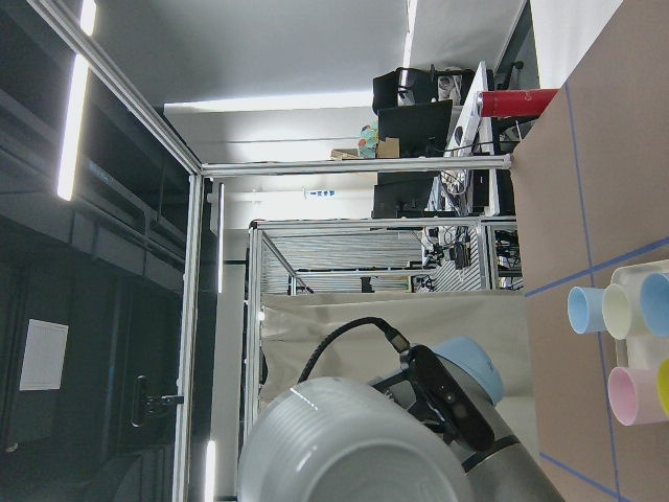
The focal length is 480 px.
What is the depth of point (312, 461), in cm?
23.0
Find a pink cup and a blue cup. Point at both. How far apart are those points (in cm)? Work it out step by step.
Pink cup: at (632, 386), depth ≈ 63.3 cm
Blue cup: at (583, 302), depth ≈ 76.2 cm
Difference in the image plane ≈ 9.6 cm
Depth difference = 76.2 − 63.3 = 12.9 cm
Total distance = √(difference in the image plane² + depth difference²) = √(9.6² + 12.9²) = 16.1 cm
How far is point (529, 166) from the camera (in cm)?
123.3
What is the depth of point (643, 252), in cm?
74.1
